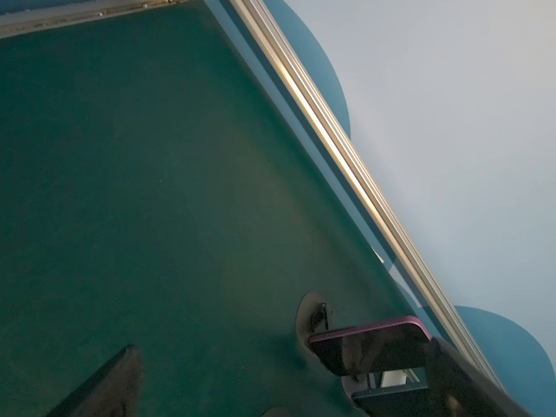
Input: do i go right to grab the phone seen at (384, 346)? True or false?
Output: true
Input: Would moving the gripper 8 cm in its pointing direction leave it still before the phone seen at (384, 346)? True or false?
Output: true
